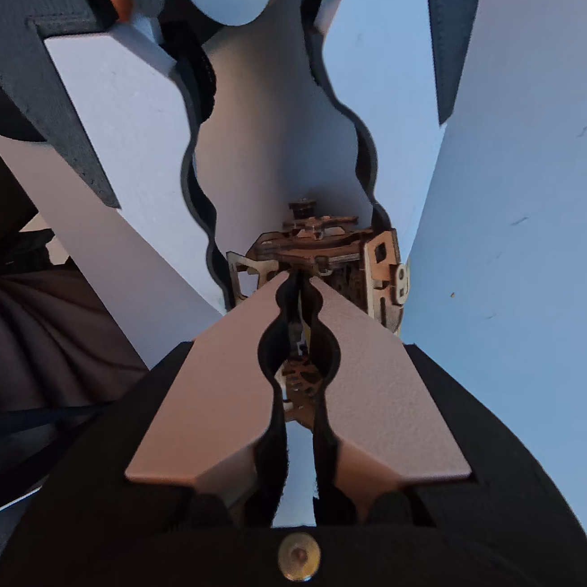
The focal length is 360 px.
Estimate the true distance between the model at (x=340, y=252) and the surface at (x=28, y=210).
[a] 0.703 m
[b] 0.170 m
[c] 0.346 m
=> [c]
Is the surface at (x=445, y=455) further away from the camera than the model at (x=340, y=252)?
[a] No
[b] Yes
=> [a]
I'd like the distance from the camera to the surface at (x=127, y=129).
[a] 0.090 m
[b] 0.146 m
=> [a]
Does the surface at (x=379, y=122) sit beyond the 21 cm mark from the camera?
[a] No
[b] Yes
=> [a]
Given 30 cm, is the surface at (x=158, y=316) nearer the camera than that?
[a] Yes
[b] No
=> [a]
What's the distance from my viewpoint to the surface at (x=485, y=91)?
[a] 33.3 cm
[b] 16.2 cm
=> [b]
